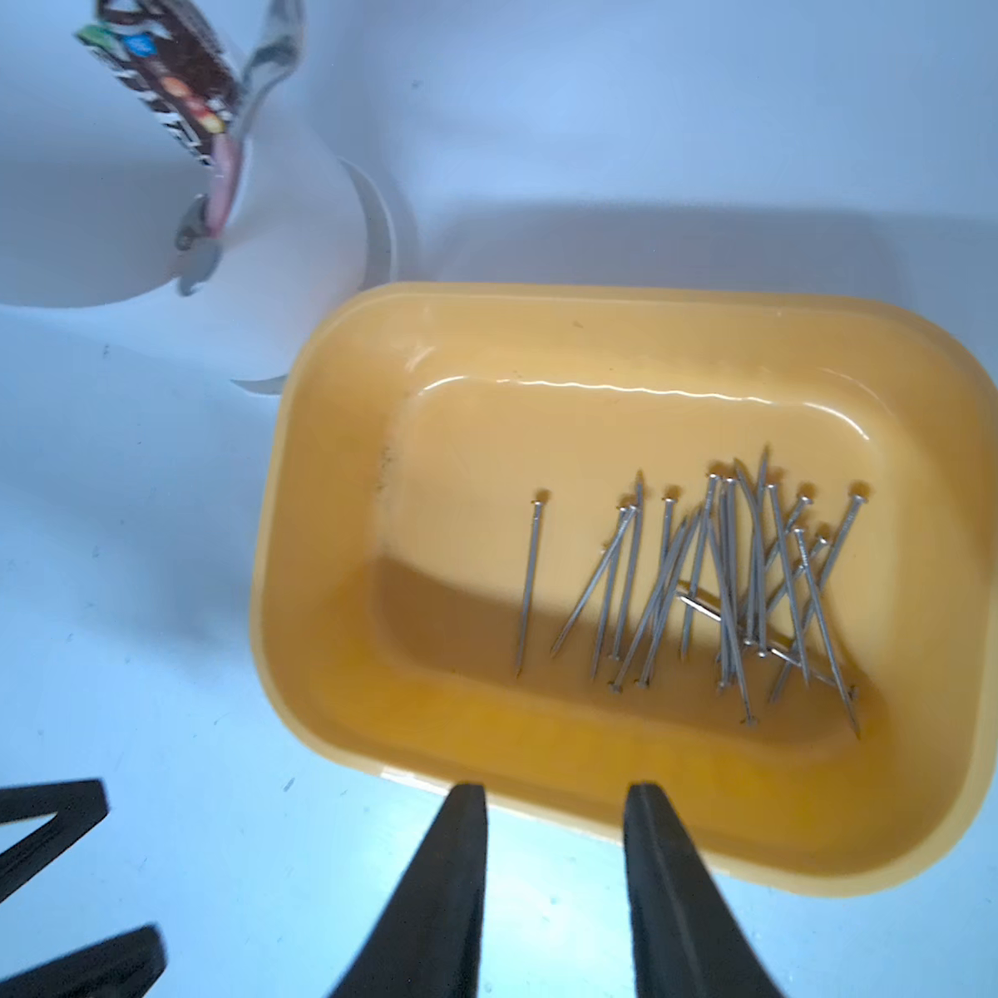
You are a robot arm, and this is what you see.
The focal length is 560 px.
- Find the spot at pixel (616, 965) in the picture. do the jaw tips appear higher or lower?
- In the picture, the jaw tips appear higher than the spot at pixel (616, 965).
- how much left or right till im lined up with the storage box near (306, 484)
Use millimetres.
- Laterally, the storage box lies away from the gripper tips by 98 mm to the left.
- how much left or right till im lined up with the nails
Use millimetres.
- Laterally, the nails lie away from the gripper tips by 57 mm to the right.
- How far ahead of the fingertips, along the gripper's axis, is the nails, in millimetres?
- Along the tool axis, the nails sit beyond the tool tip by 127 mm.
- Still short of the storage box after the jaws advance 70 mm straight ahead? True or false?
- True
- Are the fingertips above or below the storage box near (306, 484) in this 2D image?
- In the 2D image, the fingertips are below the storage box near (306, 484).
